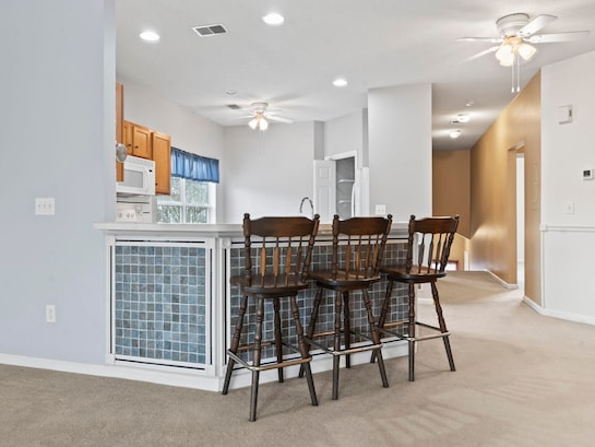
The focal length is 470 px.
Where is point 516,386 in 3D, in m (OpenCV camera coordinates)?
(1.32, 0.98, 2.88)

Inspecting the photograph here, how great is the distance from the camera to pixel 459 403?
8.51 feet

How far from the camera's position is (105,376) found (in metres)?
2.97

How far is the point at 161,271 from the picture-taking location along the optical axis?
2.86 m

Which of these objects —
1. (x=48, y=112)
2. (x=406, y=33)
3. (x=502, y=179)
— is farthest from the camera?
(x=502, y=179)

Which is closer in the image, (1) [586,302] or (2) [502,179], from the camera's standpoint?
(1) [586,302]

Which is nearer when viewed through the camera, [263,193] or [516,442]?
[516,442]

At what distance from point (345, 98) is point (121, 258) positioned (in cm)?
454

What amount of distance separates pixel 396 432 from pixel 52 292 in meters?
2.37

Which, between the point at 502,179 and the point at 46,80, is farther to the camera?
the point at 502,179

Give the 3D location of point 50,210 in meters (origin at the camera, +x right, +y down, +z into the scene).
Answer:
(-1.66, -0.09, 3.13)

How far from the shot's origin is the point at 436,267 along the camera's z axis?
309 cm

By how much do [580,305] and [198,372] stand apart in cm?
396

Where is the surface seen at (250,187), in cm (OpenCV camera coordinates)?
(-85, -65, 847)

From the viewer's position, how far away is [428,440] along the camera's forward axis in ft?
7.07

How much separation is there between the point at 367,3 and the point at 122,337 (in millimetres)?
2973

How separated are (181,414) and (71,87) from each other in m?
2.19

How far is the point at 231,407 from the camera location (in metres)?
2.51

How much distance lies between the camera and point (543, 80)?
5.19 meters

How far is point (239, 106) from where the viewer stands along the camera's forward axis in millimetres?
7024

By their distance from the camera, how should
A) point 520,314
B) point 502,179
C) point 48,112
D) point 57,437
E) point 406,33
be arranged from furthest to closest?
point 502,179 > point 520,314 > point 406,33 > point 48,112 > point 57,437

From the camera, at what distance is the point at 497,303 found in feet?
19.1

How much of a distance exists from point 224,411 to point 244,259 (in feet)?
2.80
